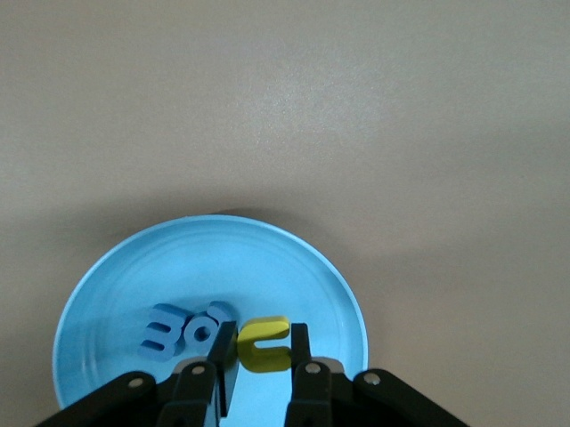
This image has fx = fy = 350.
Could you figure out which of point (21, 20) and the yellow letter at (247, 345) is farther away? Point (21, 20).
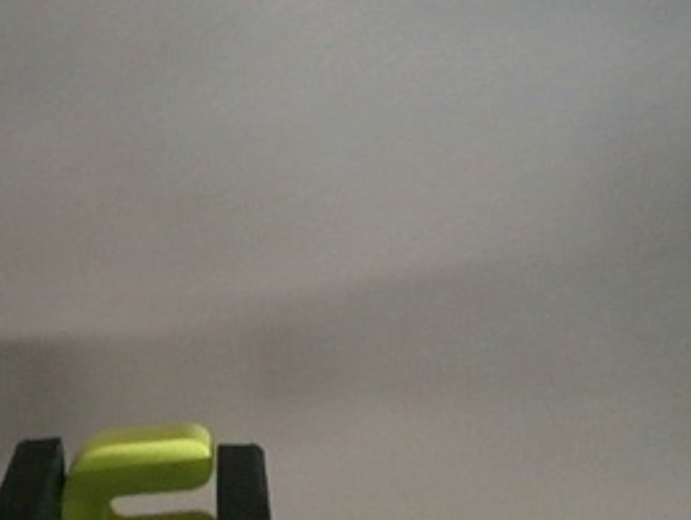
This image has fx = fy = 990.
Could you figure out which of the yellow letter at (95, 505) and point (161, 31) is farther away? Point (161, 31).
